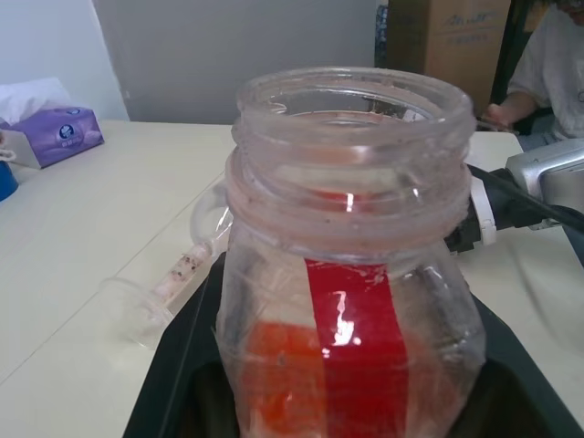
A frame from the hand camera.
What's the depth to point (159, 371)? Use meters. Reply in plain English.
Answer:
The z-distance from the camera to point (159, 371) is 0.061 meters.
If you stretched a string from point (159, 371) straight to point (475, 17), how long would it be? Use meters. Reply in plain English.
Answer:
A string stretched from point (159, 371) to point (475, 17) would measure 1.240 meters.
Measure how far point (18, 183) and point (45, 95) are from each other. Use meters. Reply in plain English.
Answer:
Measured in 3D, the distance from point (18, 183) to point (45, 95) is 0.156 meters.
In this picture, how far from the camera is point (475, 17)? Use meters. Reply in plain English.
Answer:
The camera depth at point (475, 17) is 1.001 meters.
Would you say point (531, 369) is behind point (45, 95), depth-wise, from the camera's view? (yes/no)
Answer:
No.
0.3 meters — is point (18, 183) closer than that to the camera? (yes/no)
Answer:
No.
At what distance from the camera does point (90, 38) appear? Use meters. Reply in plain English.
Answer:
In this image, the depth of point (90, 38) is roughly 0.704 meters.
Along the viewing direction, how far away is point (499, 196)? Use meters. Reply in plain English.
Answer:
The range from the camera to point (499, 196) is 0.254 meters.
